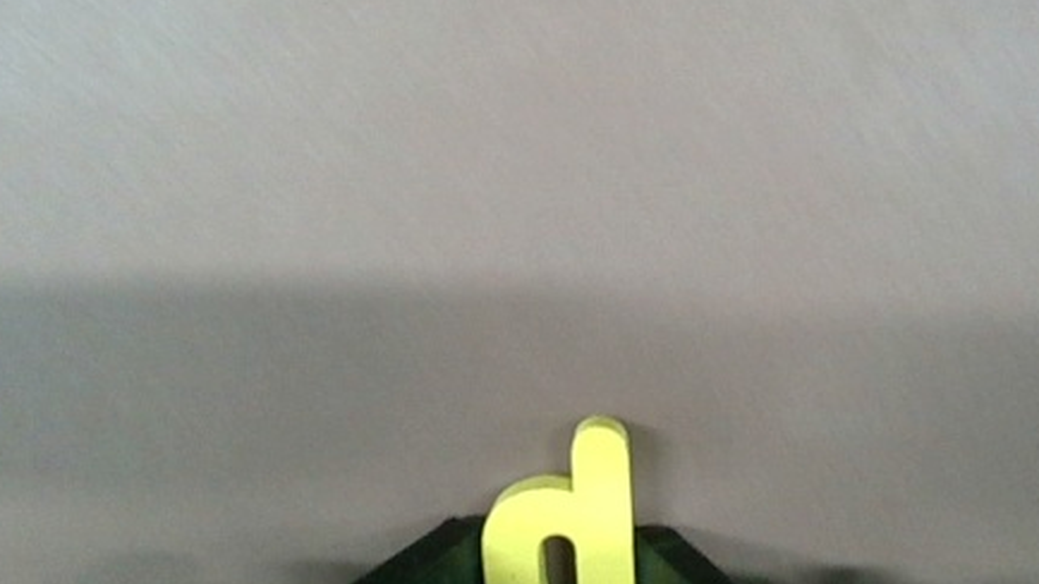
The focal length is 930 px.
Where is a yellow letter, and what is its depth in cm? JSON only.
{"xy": [585, 506], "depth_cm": 13.3}
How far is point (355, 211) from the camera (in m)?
0.14
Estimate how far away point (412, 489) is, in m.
0.15
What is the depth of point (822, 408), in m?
0.14
